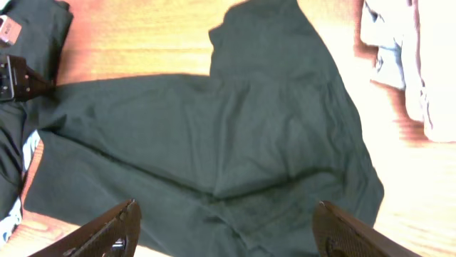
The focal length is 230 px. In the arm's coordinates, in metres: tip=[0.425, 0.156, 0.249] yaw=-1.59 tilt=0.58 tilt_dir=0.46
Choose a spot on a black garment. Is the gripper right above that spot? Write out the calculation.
Black garment: pixel (230, 146)
Spot straight below the gripper: (277, 165)
Gap right in the image ~ -0.072 m
Gap up in the image ~ 0.028 m
Image right, in the arm's axes = (cos(yaw), sin(yaw)) = (cos(-1.59), sin(-1.59)) = (-0.019, -1.000)
Image up, in the arm's axes = (-sin(yaw), cos(yaw)) = (1.000, -0.019)
Move = gap right * image right + gap up * image up = -0.072 * (-0.019, -1.000) + 0.028 * (1.000, -0.019) = (0.029, 0.071) m
Target = tip + move = (0.425, 0.156) + (0.029, 0.071) = (0.454, 0.227) m
Length of the move = sqrt(0.029**2 + 0.071**2) = 0.077 m
Lined up (within 0.02 m)? 0.077 >= 0.02, so no
